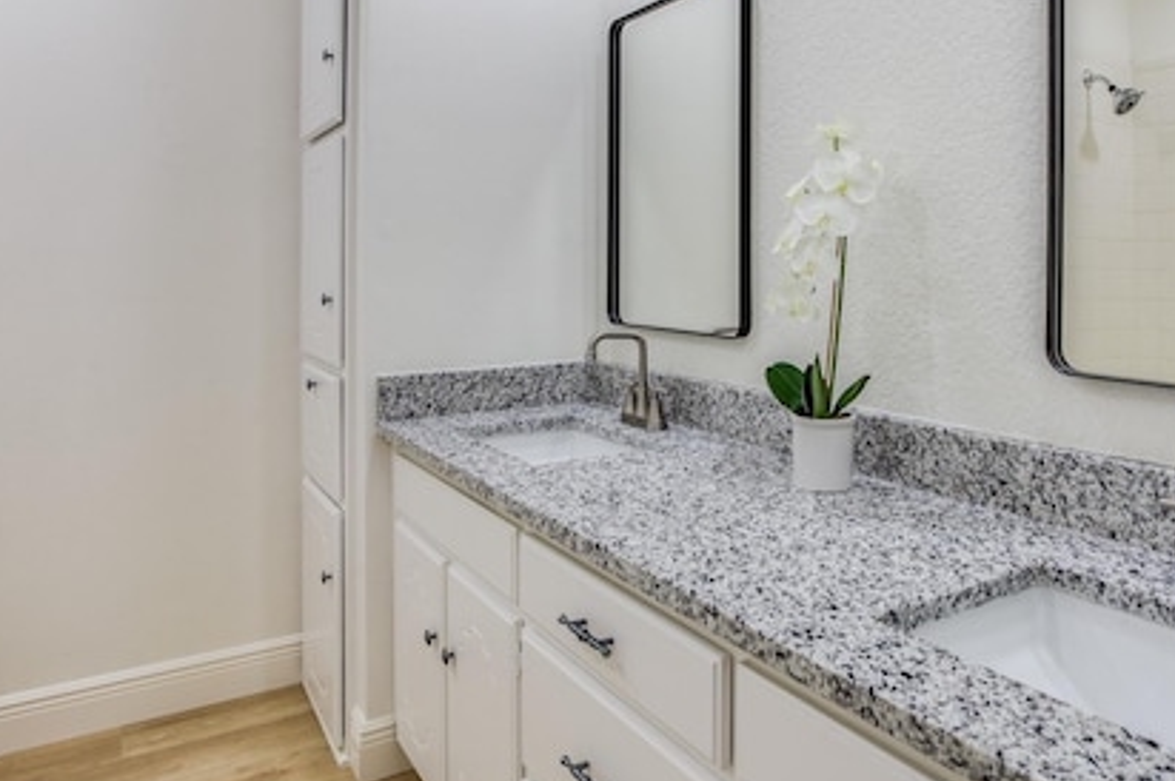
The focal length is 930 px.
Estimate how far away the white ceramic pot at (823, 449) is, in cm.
147.3
